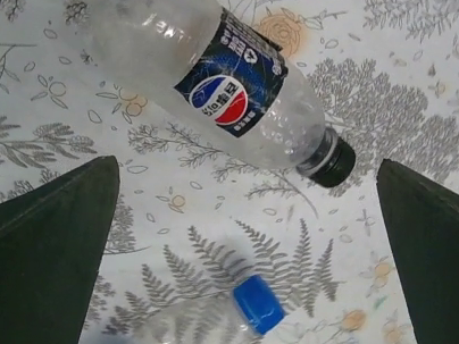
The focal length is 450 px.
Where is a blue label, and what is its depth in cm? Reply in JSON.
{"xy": [234, 83], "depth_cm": 19.7}
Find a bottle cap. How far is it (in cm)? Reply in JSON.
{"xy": [333, 174], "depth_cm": 24.5}
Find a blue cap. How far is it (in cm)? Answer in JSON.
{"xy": [257, 302], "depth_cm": 24.8}
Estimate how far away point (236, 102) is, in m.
0.200
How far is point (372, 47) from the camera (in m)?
0.274
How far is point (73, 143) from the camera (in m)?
0.247
